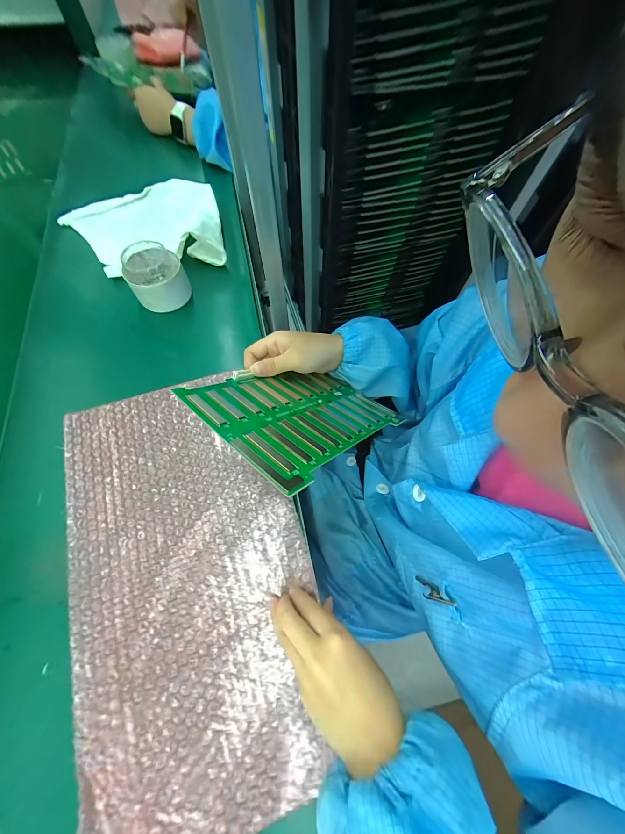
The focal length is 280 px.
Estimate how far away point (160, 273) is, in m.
0.40
